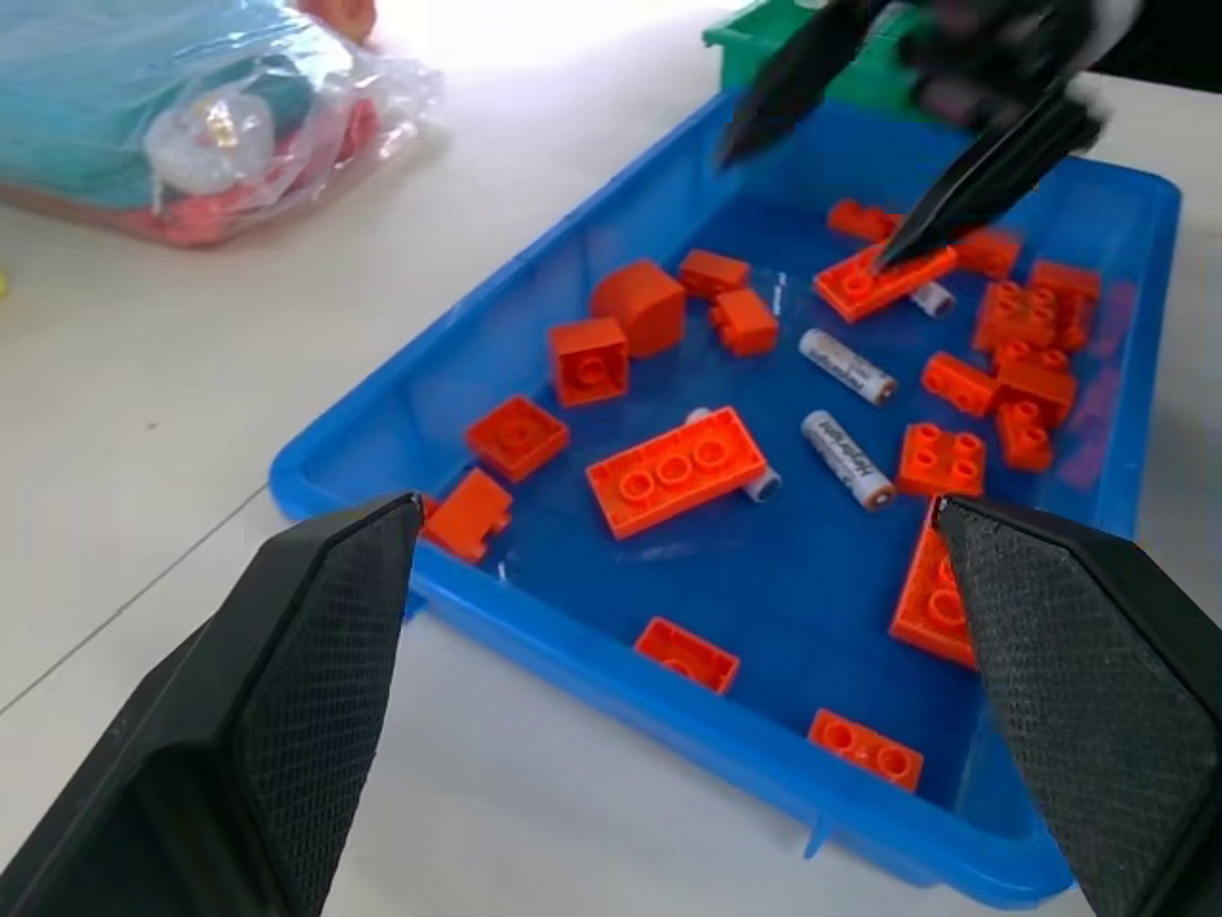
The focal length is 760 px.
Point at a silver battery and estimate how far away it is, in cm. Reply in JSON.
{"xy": [833, 444], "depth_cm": 28.7}
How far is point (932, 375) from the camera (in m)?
0.32
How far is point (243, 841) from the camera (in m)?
0.06
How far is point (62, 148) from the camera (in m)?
0.37
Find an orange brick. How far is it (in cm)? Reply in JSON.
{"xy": [638, 295], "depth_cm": 32.2}
